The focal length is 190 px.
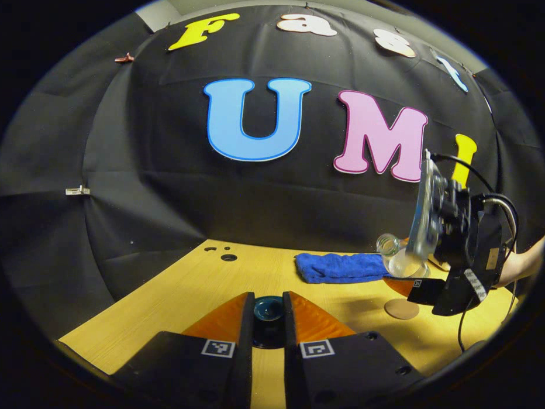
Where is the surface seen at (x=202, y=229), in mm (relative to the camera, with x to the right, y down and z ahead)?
(-276, 112, 683)

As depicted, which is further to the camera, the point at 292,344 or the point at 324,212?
the point at 324,212

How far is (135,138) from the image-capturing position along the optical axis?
1.749 feet

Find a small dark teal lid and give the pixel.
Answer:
[268,310]

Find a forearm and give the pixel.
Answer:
[524,263]

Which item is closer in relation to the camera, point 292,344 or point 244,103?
point 292,344

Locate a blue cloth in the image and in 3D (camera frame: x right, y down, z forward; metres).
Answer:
(340, 267), at (0.213, 0.220, 0.517)

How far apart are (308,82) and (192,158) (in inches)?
18.68

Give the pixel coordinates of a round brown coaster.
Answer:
(402, 309)

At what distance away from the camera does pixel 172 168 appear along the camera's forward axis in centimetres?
58.4

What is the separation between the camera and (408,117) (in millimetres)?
447

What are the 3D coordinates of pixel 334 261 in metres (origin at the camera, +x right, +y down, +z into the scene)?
(0.202, 0.208, 0.555)

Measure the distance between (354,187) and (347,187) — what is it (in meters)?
0.023

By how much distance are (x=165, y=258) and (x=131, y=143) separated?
549 mm

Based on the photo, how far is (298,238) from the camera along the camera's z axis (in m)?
0.658

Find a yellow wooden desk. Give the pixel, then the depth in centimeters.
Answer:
(171, 298), 32.8 centimeters

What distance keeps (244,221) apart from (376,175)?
493mm

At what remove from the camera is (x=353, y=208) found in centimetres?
59.2

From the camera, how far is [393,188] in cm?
55.1

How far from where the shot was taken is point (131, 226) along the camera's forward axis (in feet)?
1.890

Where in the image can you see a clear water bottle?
(399, 257)

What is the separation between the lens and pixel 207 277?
1.487 feet

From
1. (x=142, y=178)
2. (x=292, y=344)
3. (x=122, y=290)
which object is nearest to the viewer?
(x=292, y=344)
